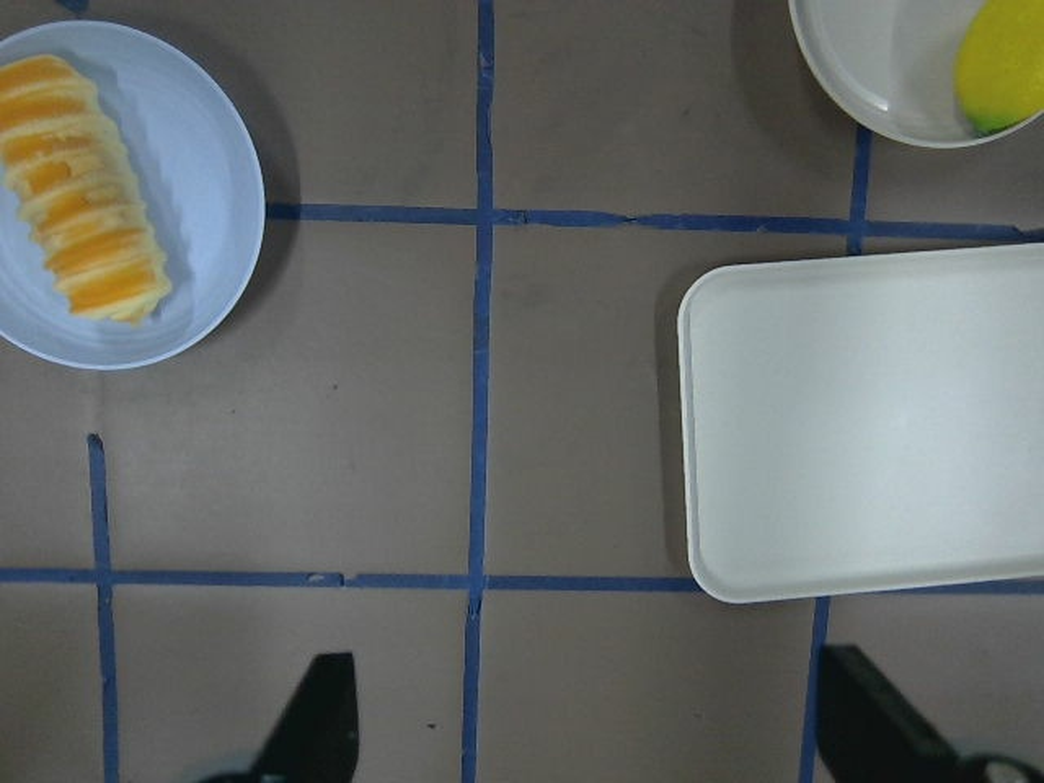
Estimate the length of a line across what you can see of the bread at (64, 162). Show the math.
True size ≈ 15.4 cm
Edge pixels: (27, 59), (122, 320)
Apparent size = √((122 − 27)² + (320 − 59)²) = 278 px
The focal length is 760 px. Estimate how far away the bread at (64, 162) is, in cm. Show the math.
Distance from the camera = focal length × true size / apparent size = 760 × 15.4 / 278 = 42.1 cm
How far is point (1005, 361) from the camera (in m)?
0.49
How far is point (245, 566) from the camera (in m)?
0.50
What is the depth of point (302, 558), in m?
0.50
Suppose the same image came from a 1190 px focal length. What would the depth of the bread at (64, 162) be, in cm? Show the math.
Distance from the camera = focal length × true size / apparent size = 1190 × 15.4 / 278 = 65.9 cm
